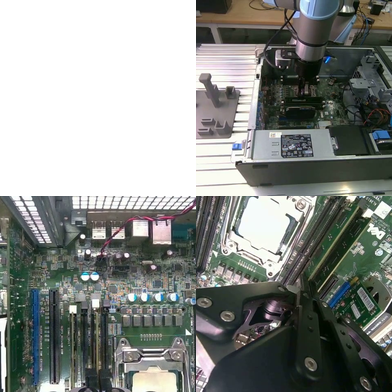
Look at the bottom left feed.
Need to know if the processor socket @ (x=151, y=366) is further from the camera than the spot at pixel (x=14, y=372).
yes
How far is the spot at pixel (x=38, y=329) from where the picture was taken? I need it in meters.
0.194 m
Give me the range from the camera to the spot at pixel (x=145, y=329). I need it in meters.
0.203 m
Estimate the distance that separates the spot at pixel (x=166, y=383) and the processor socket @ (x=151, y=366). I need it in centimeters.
2.2 cm
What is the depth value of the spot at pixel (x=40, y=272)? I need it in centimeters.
19.8 cm
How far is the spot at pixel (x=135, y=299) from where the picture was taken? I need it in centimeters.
20.4 cm
